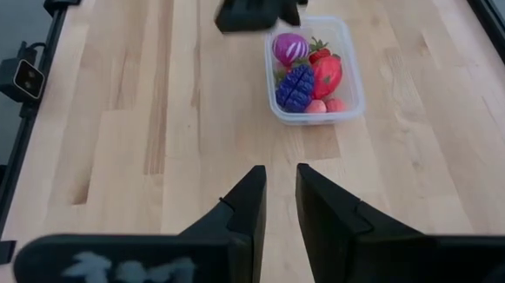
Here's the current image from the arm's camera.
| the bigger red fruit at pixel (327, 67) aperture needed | 4.0 centimeters. |
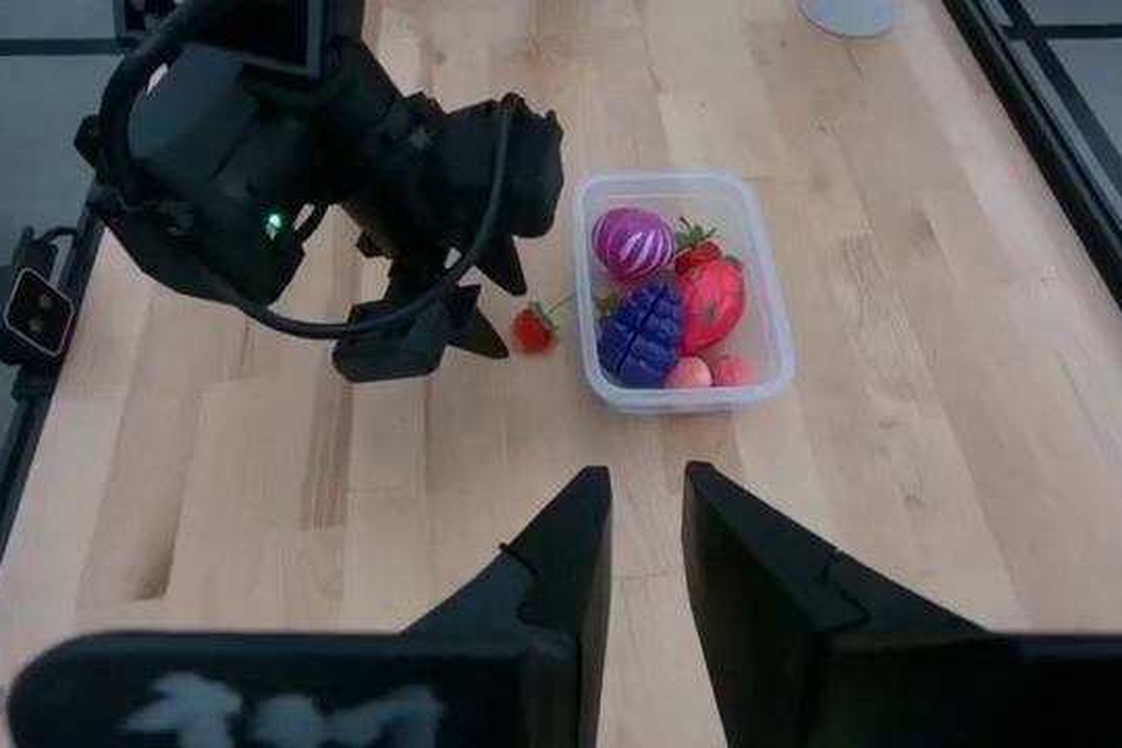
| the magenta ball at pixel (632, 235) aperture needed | 5.3 centimeters. |
